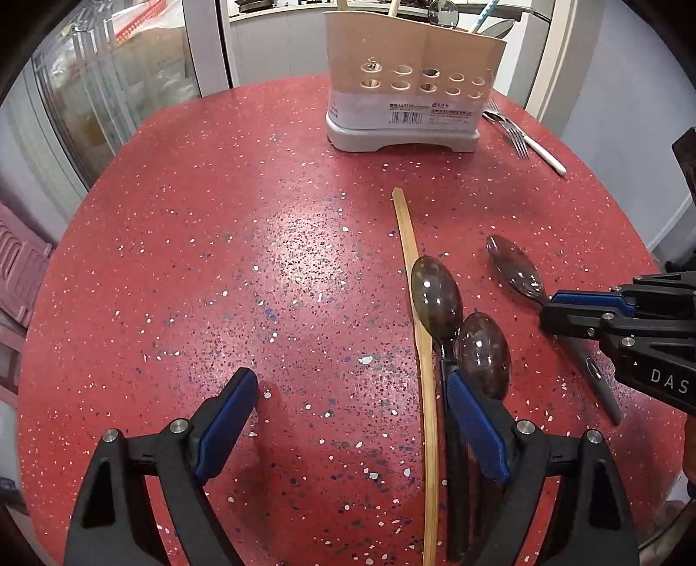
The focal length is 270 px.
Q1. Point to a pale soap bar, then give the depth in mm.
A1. pale soap bar not found

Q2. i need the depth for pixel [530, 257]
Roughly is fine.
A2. about 164 mm

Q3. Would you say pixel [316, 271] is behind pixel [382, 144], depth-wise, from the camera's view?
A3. no

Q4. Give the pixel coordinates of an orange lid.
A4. not found

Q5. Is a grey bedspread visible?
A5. no

